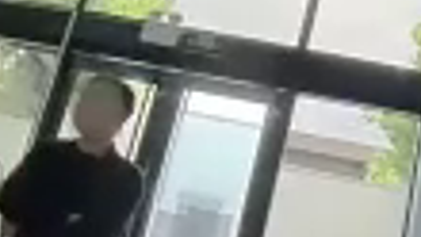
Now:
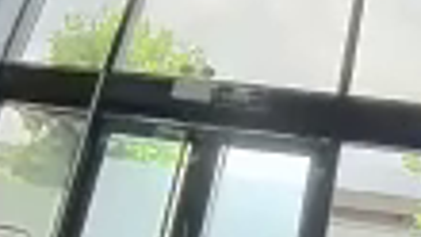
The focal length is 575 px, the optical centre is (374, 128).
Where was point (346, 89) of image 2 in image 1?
[305, 44]
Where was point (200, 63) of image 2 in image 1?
[169, 6]
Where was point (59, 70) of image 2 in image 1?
[32, 6]
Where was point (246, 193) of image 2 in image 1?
[205, 133]
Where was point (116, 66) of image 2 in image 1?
[88, 6]
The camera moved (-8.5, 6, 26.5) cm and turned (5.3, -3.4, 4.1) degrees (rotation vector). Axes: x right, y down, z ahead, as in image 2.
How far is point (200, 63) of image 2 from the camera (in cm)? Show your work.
Match in image 1: (169, 6)
Lens distortion: too large to triangulate
Depth by eye: about 383.4 cm
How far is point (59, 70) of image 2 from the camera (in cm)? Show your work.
Match in image 1: (32, 6)
Lens distortion: too large to triangulate
Depth by eye: about 379.9 cm
